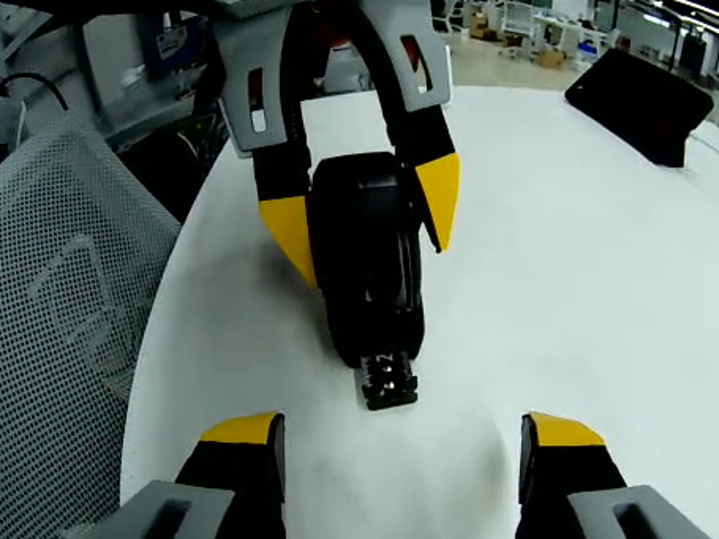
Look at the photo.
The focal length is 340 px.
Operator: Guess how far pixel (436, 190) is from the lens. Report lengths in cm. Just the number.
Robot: 14.6
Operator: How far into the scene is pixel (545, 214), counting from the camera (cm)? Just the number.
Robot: 24.1
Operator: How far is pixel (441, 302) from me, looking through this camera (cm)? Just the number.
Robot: 19.7
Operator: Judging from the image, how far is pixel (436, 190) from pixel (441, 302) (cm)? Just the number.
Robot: 7.8
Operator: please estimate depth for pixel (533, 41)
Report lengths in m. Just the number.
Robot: 2.804
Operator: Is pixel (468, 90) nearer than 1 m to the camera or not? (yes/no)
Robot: yes
